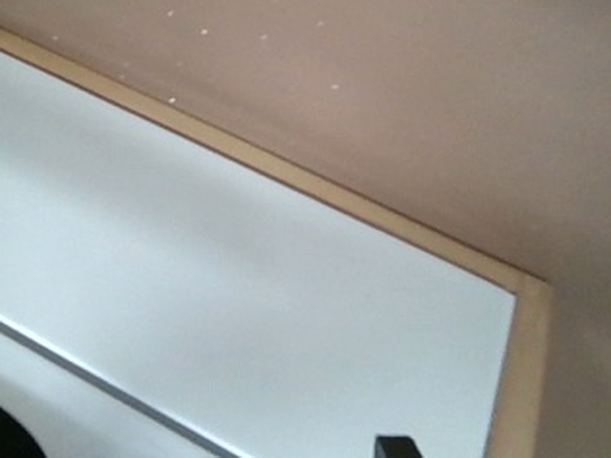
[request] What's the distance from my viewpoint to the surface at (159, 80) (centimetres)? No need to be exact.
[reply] ~25 centimetres
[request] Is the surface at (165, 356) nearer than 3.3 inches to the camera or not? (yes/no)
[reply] no
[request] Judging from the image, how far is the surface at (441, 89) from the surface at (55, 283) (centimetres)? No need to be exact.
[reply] ~12 centimetres
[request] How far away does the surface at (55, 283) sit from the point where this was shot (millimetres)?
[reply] ~190 millimetres
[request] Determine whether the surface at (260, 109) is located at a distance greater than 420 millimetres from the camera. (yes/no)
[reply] no
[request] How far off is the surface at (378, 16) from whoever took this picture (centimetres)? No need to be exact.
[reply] ~22 centimetres
